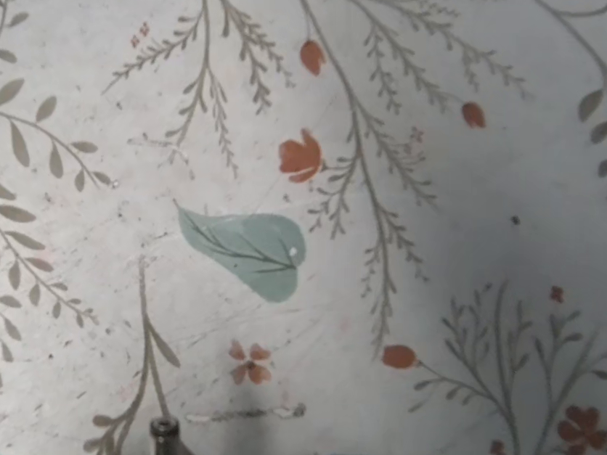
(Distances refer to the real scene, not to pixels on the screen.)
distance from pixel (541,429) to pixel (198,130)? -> Just about 11.2 centimetres.
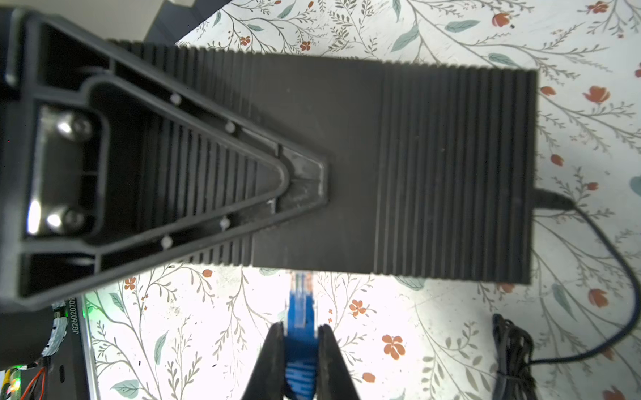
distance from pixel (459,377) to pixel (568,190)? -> Just about 15.7 centimetres.
